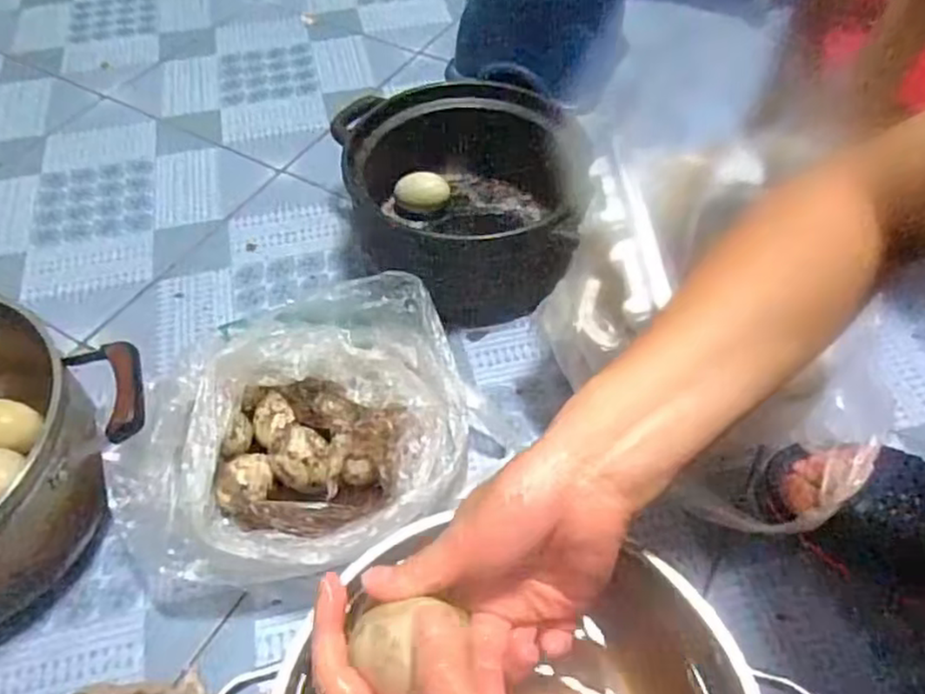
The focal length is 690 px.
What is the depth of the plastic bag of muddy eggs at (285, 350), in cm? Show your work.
Endpoints: (113, 510), (463, 380)
True span ≈ 29.2 cm
Span in the image = √((463 - 113)² + (510 - 380)²) = 373 px
Depth = focal length × true span / span in the image = 690 × 29.2 / 373 = 54.0 cm
